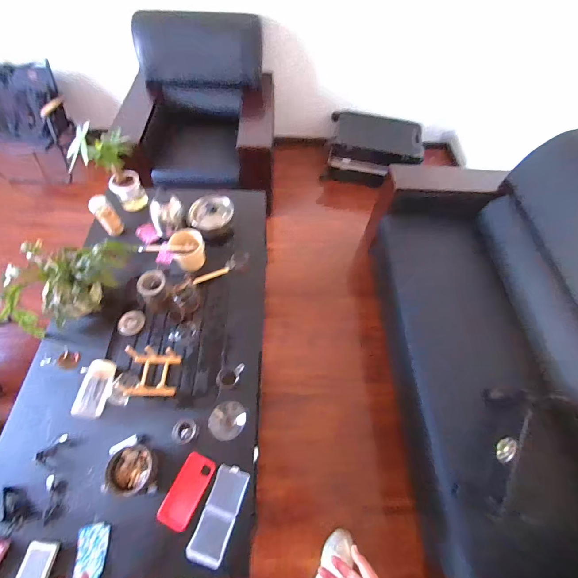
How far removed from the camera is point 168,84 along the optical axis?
67.92 inches

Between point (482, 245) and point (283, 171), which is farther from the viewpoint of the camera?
point (283, 171)

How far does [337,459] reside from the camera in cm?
176.7

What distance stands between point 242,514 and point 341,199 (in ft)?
6.753

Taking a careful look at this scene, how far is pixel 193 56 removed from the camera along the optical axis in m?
1.709

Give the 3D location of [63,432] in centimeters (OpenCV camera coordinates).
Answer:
(-62.2, 39.5, 80.7)

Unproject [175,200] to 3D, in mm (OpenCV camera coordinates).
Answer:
(-421, -327, 1084)

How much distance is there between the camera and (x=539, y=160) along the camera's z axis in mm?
1383

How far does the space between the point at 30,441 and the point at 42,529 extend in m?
0.210

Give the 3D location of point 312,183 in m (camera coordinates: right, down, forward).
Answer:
(0.194, -0.863, 2.392)

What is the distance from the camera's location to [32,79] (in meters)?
1.843

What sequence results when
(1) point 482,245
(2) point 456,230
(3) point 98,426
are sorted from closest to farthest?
(3) point 98,426 < (1) point 482,245 < (2) point 456,230

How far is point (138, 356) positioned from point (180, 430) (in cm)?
26.5

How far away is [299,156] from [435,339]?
1.650 m

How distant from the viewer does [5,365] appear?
1.607m

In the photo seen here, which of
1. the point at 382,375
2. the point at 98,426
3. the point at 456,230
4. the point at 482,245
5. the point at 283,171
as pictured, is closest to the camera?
the point at 98,426

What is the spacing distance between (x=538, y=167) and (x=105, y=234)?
196.2 cm

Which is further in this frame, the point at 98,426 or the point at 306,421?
the point at 306,421

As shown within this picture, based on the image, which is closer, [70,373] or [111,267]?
[70,373]

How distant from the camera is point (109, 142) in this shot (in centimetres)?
101.9

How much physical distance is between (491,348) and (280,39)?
2336mm

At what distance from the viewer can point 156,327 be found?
978mm

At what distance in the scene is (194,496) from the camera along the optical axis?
0.762m
